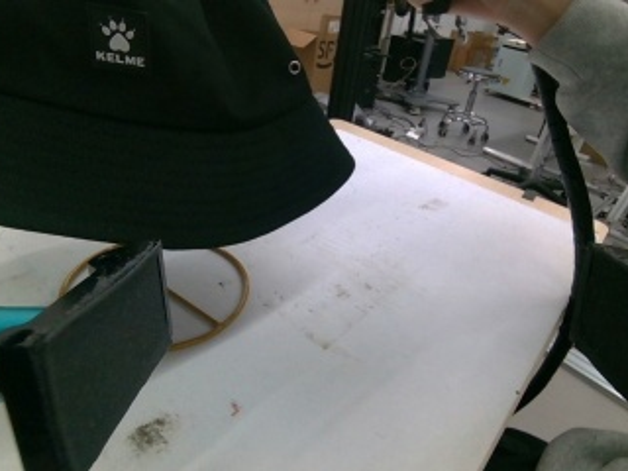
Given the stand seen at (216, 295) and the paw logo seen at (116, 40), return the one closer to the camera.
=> the paw logo
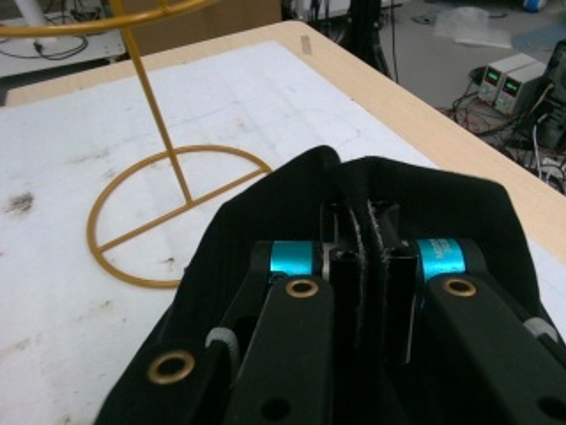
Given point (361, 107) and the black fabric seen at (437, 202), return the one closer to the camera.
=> the black fabric seen at (437, 202)
